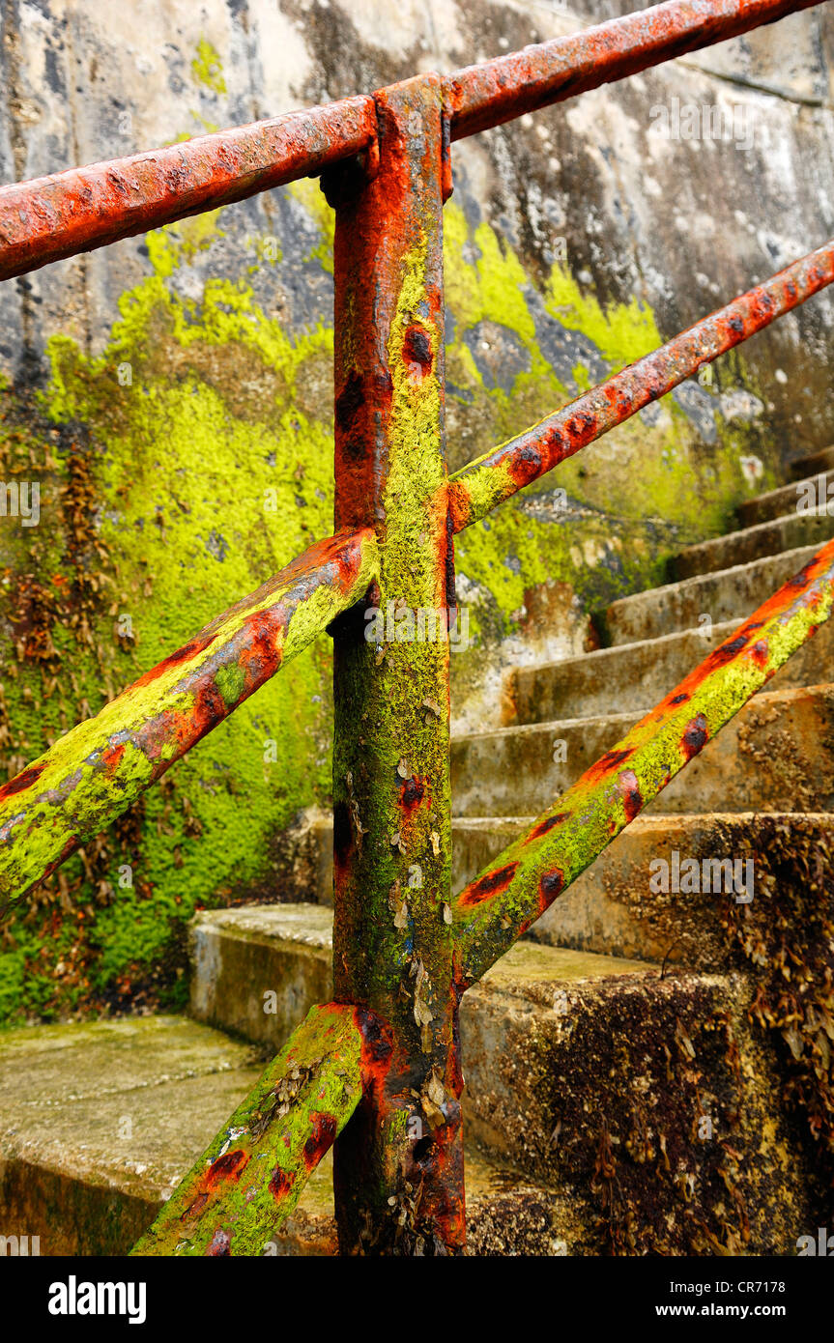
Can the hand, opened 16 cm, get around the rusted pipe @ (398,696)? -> Yep
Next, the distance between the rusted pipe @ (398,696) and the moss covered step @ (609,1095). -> 51.3 cm
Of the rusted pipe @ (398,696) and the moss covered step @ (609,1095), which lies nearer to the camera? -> The rusted pipe
